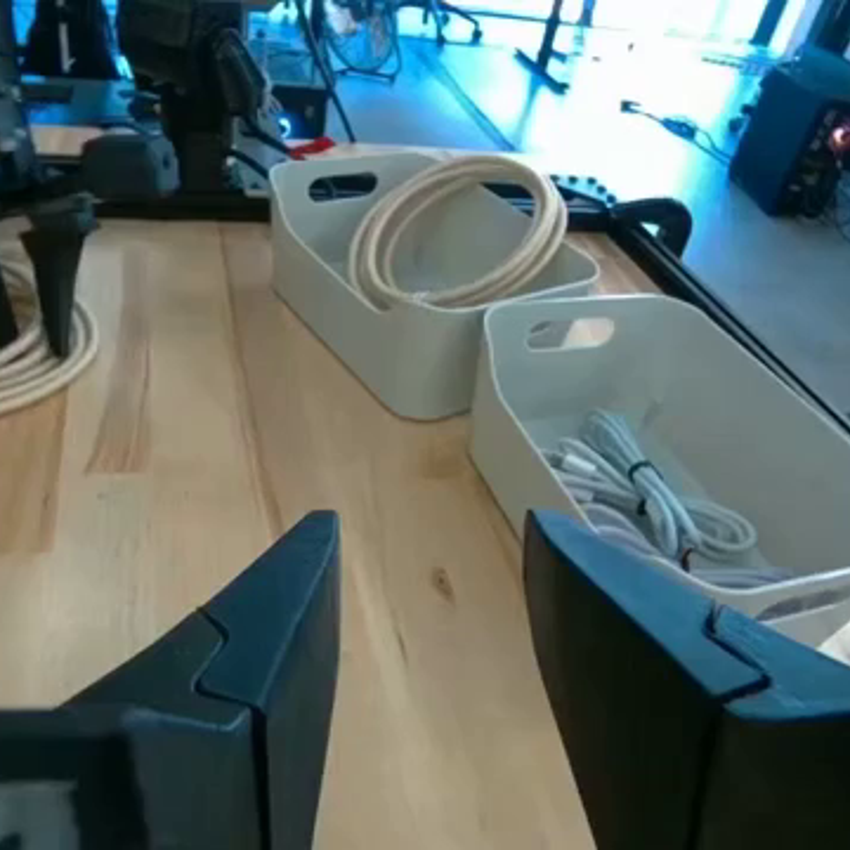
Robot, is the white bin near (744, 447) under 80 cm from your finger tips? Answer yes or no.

yes

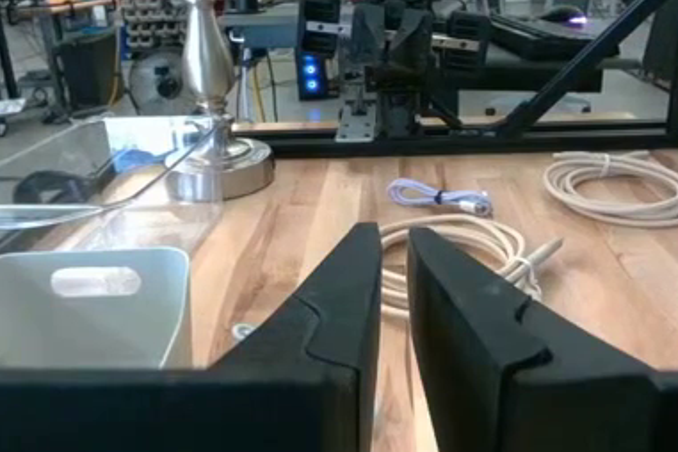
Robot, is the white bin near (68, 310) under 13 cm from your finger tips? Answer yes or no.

no

